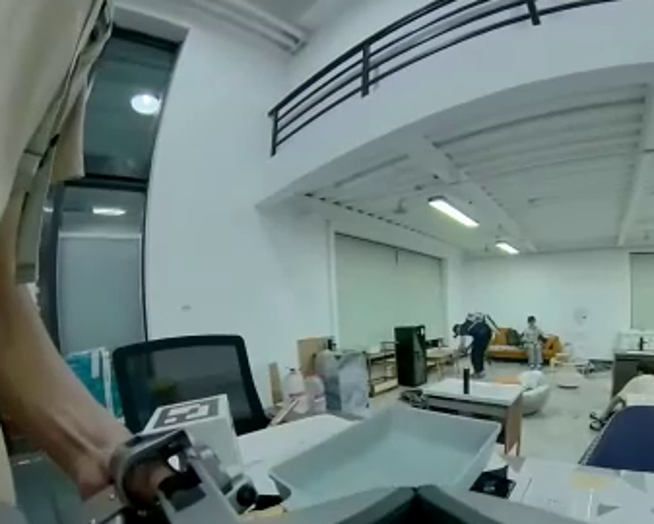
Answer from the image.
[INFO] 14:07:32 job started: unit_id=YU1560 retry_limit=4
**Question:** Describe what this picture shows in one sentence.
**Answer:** A bright, white-walled workspace with a pale, shallow tray on a table in front, an arm at the left, and people in the background beneath a mezzanine.

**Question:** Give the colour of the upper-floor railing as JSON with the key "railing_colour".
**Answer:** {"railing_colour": "black"}

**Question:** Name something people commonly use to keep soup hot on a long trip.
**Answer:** A vacuum flask

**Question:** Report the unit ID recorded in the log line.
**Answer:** The unit ID is YU1560.

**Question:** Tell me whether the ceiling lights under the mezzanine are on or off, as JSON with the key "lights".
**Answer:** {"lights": "on"}

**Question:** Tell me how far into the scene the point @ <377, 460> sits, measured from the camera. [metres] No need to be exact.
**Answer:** 0.3

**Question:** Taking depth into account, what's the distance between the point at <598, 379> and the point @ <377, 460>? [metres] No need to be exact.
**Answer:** 5.6

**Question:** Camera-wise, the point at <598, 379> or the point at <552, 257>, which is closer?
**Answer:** point at <598, 379>

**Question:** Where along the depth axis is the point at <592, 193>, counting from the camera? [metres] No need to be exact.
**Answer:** 2.8

